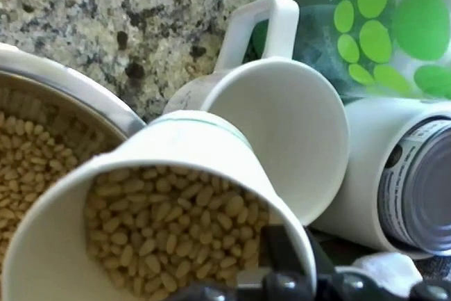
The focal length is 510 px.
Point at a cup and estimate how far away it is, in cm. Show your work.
Location: (270, 94)
Endpoints: (221, 50), (348, 152)
Size in the image = sqrt((348 - 221)**2 + (152 - 50)**2) = 163 px
Actual size ~ 9.7 cm
Distance = focal length * actual size / size in the image = 510 * 9.7 / 163 = 30.3 cm
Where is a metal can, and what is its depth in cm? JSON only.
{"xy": [443, 179], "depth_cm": 27.6}
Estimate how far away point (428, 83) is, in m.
0.227
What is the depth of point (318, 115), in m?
0.285
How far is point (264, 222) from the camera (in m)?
0.189
